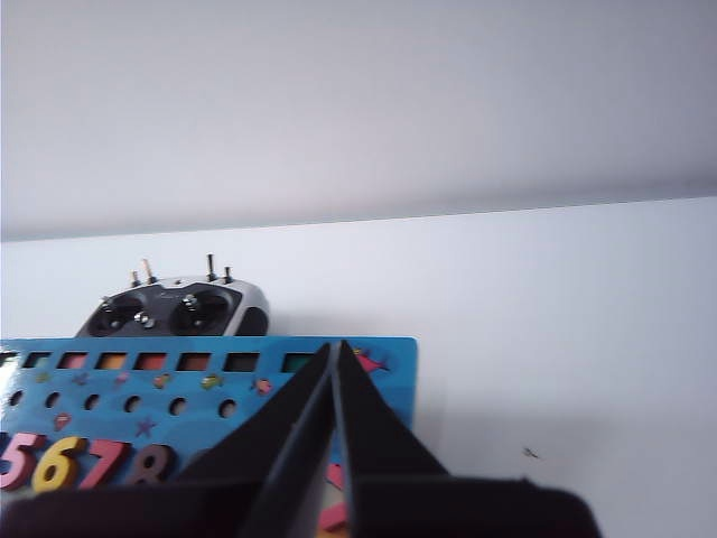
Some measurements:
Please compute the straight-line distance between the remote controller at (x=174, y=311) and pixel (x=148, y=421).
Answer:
About 0.110 m apart.
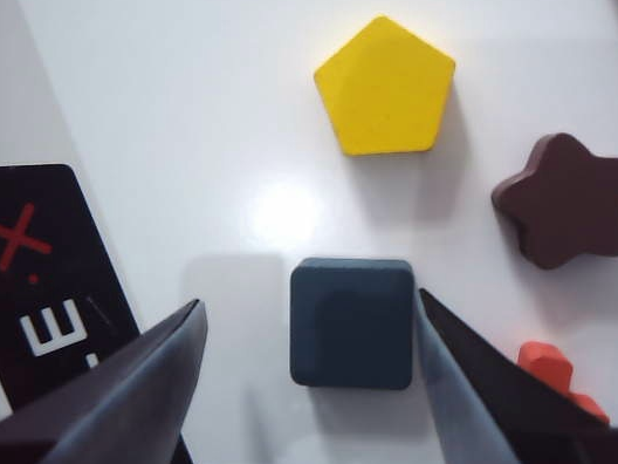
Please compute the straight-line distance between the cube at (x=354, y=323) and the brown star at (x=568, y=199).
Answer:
About 0.062 m apart.
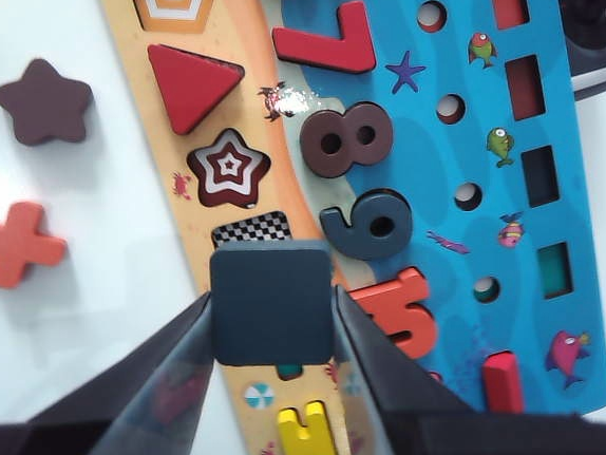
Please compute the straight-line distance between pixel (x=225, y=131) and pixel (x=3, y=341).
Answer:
About 0.125 m apart.
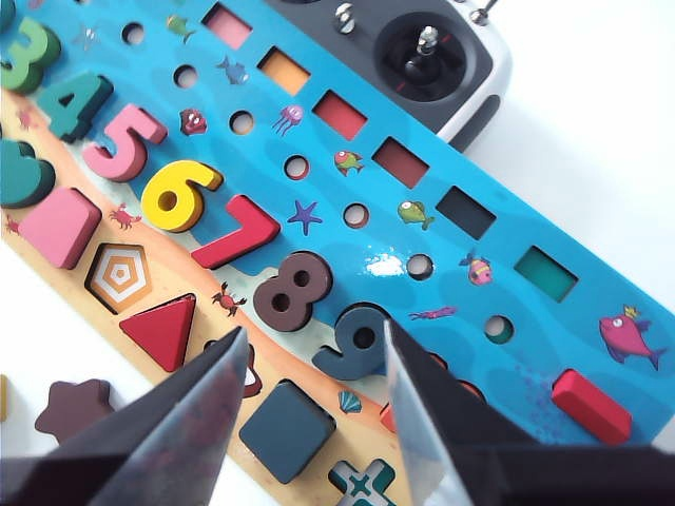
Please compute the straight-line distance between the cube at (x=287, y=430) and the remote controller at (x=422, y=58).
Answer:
About 0.200 m apart.
